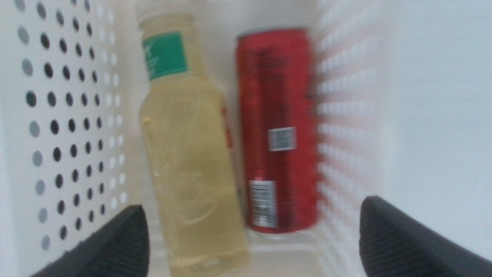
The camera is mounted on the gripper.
how much left or right till im lined up with the yellow tea bottle at (192, 169)
I need it in cm. No need to be exact. Answer in JSON. Use signs: + is right.
=> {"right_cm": -4}
Is the gripper pointing at the red can at (278, 126) tightly enough, meaning within 3cm? Answer in JSON.
=> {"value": true}
how far ahead of the gripper tips is the yellow tea bottle at (192, 169) along its axis
I need it in cm. No need to be exact. Answer in JSON.
=> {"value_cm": 10}
